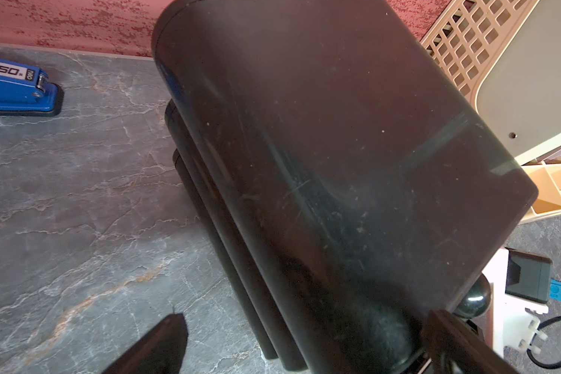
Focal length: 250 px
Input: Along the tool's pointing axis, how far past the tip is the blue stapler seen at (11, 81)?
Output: In the gripper's forward direction, the gap from the tips to the blue stapler seen at (11, 81) measures 17.6 centimeters.
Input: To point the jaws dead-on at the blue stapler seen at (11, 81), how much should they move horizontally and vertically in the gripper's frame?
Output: To line the gripper up with the blue stapler seen at (11, 81) in its own frame, it should move 26.3 centimeters left and 6.1 centimeters up.
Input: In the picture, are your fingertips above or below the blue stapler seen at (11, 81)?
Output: In the picture, the fingertips are below the blue stapler seen at (11, 81).
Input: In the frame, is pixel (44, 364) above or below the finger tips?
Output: Pixel (44, 364) appears below the finger tips in the frame.
